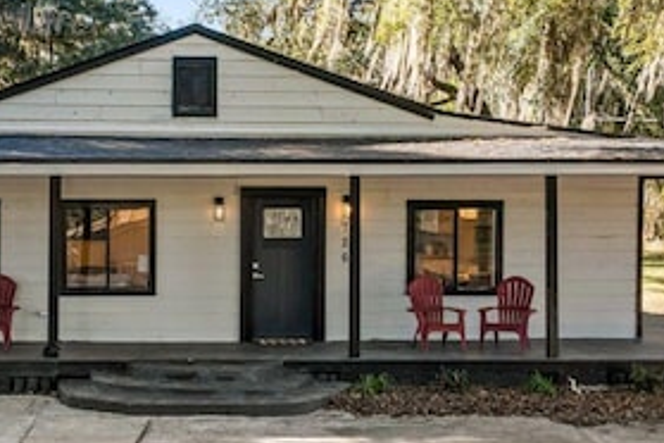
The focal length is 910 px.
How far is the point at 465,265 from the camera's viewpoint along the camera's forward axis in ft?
35.1

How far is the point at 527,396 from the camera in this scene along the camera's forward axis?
9003 mm

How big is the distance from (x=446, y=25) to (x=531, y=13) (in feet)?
5.21

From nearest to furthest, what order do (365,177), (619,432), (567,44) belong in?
1. (619,432)
2. (365,177)
3. (567,44)

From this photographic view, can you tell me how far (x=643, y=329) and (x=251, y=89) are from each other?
18.7 ft

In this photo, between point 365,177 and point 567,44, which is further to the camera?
point 567,44

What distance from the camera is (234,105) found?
11170mm

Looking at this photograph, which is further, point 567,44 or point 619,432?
point 567,44

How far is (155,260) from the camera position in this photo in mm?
10228

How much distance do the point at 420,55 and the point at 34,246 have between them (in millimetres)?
6174

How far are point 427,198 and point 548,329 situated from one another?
2025 mm

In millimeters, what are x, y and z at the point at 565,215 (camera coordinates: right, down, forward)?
(2651, -82, 10732)

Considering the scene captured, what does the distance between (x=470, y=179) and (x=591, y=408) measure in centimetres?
299

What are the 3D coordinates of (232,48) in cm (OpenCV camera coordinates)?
(-126, -216, 1117)

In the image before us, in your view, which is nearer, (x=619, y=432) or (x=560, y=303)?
(x=619, y=432)

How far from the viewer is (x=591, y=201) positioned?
10.8 m

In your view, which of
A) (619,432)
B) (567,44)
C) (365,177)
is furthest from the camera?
(567,44)

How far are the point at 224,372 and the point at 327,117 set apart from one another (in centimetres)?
378

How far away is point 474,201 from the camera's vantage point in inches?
419

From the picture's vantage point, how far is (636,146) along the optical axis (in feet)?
35.0

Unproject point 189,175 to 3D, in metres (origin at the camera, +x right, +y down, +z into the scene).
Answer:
(-1.50, -0.49, 9.38)

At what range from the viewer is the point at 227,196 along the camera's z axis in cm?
1025

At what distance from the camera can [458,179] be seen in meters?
10.6
